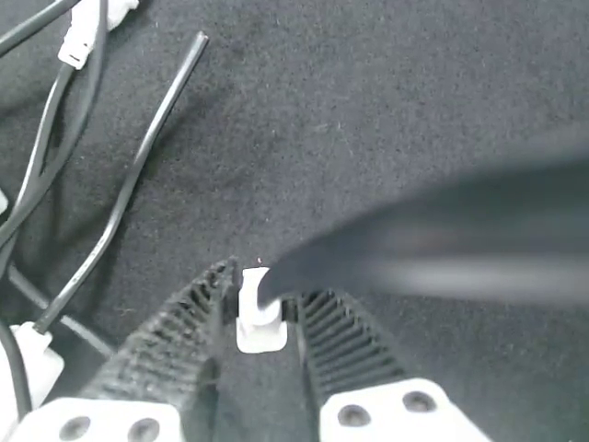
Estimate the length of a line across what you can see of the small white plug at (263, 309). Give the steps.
Actual size ≈ 1.2 cm
Edges: (239, 311), (281, 309)
Size in pixels = √((281 - 239)² + (311 - 309)²) = 42 px
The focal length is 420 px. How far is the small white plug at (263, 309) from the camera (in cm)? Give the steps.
Distance from the camera = focal length · actual size / size in pixels = 420 · 1.2 / 42 = 12.0 cm
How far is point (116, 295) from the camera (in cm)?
16.8
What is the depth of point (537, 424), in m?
0.154
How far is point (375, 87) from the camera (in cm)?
16.8
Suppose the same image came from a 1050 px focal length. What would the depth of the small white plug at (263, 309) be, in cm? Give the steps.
Distance from the camera = focal length · actual size / size in pixels = 1050 · 1.2 / 42 = 30.0 cm
